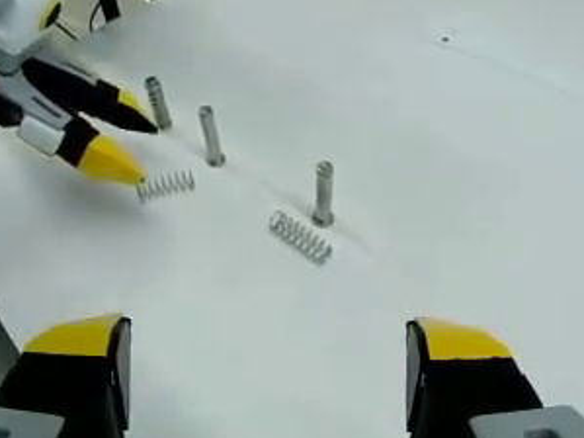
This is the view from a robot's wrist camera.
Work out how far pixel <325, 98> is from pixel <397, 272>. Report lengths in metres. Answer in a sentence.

As the crow flies, pixel <325, 98> to pixel <397, 272> is 0.215 m.

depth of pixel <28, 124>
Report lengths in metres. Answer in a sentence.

By my estimate, pixel <28, 124> is 0.234 m from the camera.

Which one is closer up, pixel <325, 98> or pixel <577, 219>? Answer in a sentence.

In this photo, of pixel <325, 98> and pixel <577, 219>, the one closer to the camera is pixel <577, 219>.

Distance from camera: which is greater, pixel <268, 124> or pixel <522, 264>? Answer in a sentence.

Between pixel <268, 124> and pixel <522, 264>, the greater distance from the camera belongs to pixel <268, 124>.

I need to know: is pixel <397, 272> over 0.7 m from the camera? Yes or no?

No

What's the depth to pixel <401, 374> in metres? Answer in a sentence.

From the lens, pixel <401, 374> is about 0.245 m away.

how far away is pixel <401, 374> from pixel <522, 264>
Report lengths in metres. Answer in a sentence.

A straight line from pixel <522, 264> to pixel <401, 374> would be 0.130 m long.

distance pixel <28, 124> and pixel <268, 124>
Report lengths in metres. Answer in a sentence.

A string stretched from pixel <28, 124> to pixel <268, 124> would measure 0.230 m.

